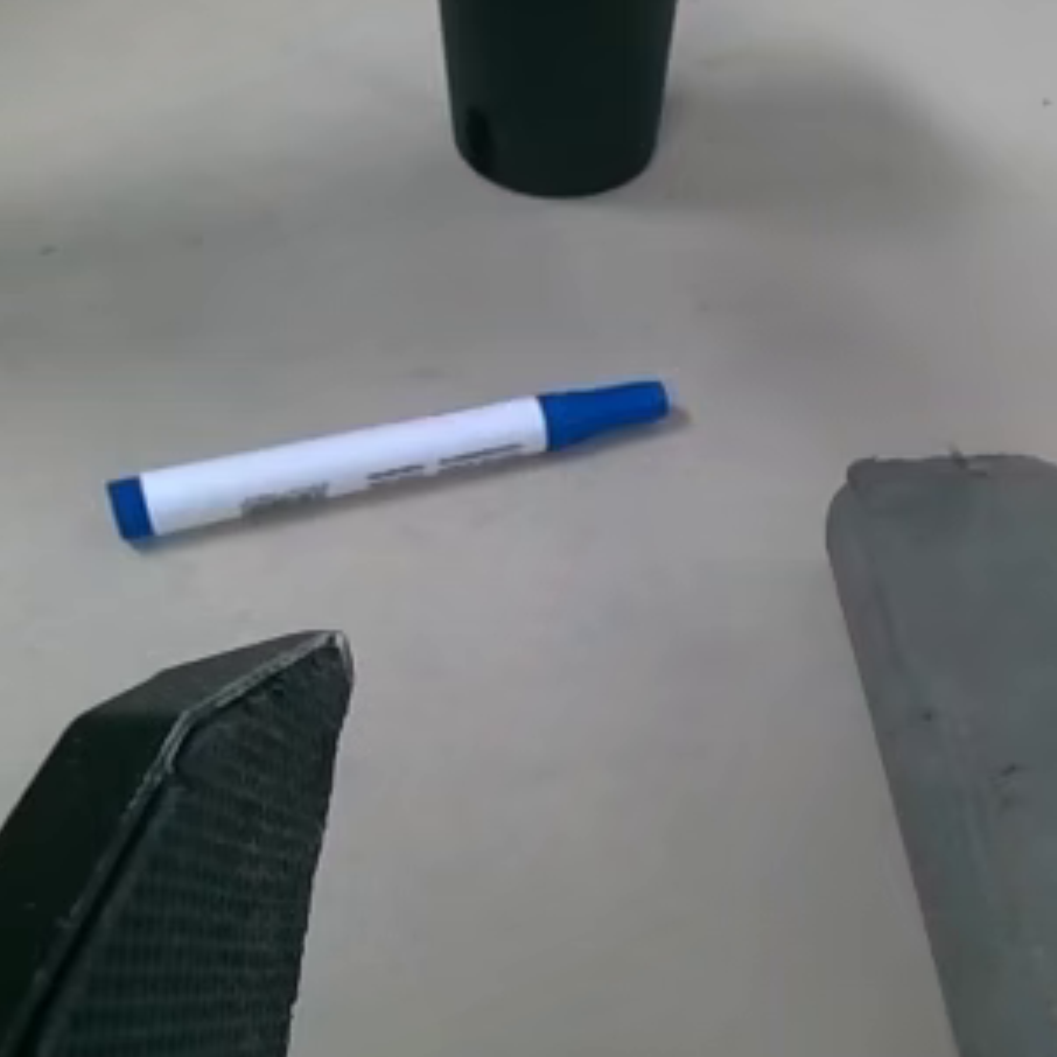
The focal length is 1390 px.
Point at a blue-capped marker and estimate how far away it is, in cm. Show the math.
Location: (166, 502)
Endpoints: (112, 513), (667, 395)
Apparent size = sqrt((667 - 112)^2 + (513 - 395)^2) = 567 px
Physical size: about 12.7 cm
Distance = focal length * physical size / apparent size = 1390 * 12.7 / 567 = 31.1 cm
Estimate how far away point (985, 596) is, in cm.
28.3
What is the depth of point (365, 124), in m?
0.419
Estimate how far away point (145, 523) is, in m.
0.299
